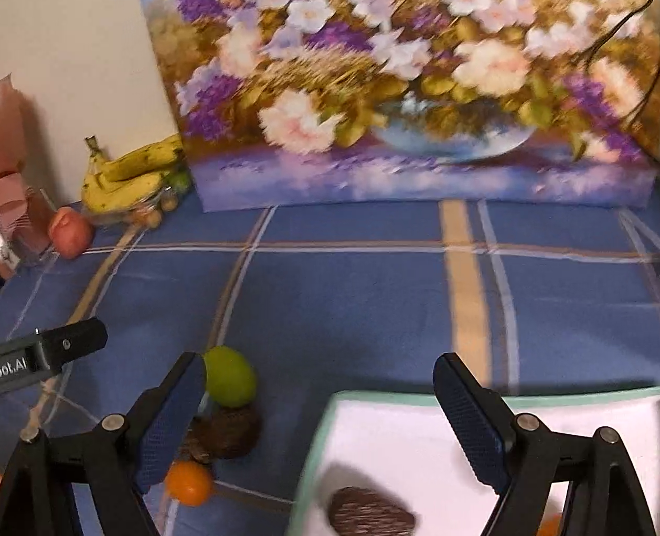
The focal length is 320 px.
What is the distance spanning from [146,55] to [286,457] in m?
0.482

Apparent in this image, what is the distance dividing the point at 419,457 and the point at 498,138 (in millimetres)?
284

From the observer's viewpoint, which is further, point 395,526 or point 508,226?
point 508,226

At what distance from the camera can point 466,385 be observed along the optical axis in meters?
0.087

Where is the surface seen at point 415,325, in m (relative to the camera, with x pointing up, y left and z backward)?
(-0.043, -0.064, -0.233)

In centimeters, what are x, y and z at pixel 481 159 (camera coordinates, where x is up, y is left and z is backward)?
(10.8, -15.2, -28.4)

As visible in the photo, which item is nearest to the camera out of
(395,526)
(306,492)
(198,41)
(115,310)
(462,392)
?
(462,392)

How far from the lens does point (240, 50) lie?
0.256 meters

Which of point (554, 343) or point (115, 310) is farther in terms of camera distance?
point (115, 310)

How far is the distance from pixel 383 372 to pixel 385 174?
19.8 centimetres

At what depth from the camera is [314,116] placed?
0.957 ft

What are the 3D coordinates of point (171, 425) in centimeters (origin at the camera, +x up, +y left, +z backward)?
(-4.6, 4.6, -7.8)

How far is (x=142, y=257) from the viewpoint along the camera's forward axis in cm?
35.5

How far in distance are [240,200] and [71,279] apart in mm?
295

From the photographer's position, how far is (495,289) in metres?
0.236

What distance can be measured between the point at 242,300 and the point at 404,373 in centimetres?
15.5

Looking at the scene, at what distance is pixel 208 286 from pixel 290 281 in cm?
8.7

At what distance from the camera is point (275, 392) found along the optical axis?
0.222m

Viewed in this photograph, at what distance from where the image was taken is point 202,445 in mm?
188

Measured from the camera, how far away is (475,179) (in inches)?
11.72

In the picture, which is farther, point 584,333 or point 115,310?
point 115,310

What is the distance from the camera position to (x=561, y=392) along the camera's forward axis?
0.173m

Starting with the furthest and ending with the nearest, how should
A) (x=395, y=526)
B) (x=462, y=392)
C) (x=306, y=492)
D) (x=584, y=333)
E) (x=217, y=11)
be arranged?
(x=217, y=11), (x=584, y=333), (x=306, y=492), (x=395, y=526), (x=462, y=392)
